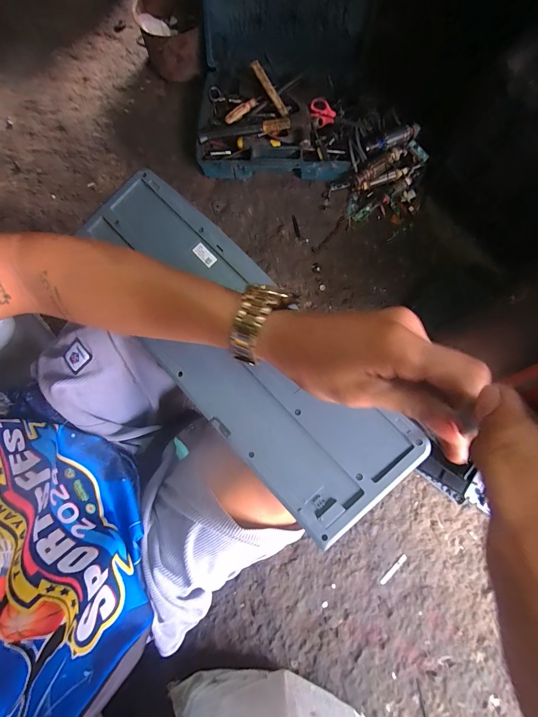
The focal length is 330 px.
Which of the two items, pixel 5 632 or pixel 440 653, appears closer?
pixel 5 632

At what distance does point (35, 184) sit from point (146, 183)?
2.328 ft

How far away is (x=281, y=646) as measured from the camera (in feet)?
2.183

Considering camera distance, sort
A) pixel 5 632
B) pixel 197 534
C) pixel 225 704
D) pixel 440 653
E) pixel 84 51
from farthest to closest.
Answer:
pixel 84 51
pixel 440 653
pixel 225 704
pixel 197 534
pixel 5 632

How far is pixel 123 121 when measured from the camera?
963mm

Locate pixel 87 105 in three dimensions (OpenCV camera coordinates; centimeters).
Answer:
(-52.4, -73.1, 88.2)

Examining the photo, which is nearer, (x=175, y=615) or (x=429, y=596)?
(x=175, y=615)

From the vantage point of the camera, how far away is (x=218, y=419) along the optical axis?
0.338 metres

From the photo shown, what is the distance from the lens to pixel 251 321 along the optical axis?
0.234 metres

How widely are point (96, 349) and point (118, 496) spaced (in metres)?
0.180

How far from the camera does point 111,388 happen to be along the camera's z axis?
40.3 centimetres

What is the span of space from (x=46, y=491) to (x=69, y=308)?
0.589 ft

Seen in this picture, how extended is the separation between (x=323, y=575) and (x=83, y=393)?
0.620 m

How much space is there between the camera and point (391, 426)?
1.068 feet

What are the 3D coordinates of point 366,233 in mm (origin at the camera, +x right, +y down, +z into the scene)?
(244, -323, 858)

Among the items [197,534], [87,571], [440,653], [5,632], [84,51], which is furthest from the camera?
[84,51]

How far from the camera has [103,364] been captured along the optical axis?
0.382 metres

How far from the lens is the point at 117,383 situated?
15.85 inches

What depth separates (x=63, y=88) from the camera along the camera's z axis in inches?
34.20

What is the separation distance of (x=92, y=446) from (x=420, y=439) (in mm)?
365

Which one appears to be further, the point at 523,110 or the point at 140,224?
the point at 523,110

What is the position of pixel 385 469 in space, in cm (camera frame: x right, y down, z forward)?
(10.8, 10.4, 32.1)

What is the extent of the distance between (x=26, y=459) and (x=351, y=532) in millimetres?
658
